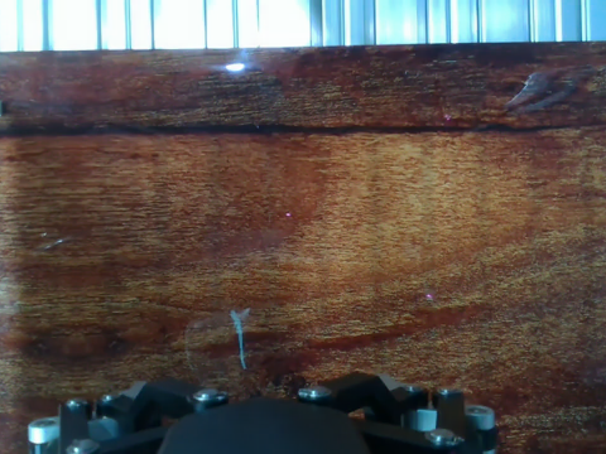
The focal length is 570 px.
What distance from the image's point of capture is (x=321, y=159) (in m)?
0.418

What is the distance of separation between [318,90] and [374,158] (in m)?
0.064

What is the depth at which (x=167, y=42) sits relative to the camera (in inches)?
16.17

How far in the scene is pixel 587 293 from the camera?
1.422 ft

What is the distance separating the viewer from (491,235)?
1.403 ft

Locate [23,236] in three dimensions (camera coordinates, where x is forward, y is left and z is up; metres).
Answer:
(0.403, 0.202, -0.007)

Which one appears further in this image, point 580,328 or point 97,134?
point 580,328

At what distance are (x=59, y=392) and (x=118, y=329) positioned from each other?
61mm

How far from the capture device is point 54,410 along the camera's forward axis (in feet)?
1.331

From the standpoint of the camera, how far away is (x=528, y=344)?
16.95 inches

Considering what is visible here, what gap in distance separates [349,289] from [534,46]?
22.6 cm

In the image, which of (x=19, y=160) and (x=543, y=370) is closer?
(x=19, y=160)

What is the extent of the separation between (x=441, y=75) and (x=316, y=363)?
0.231 m

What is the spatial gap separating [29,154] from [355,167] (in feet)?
0.775

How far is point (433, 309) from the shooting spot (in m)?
0.425

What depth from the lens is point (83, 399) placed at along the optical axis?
1.334ft

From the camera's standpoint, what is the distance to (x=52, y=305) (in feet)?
1.328

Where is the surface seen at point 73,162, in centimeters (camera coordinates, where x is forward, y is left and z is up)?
(40.5, 16.6, 4.7)

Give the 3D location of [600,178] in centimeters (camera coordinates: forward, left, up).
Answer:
(43.4, -21.8, 3.6)

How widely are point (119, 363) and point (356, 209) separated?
0.206 m
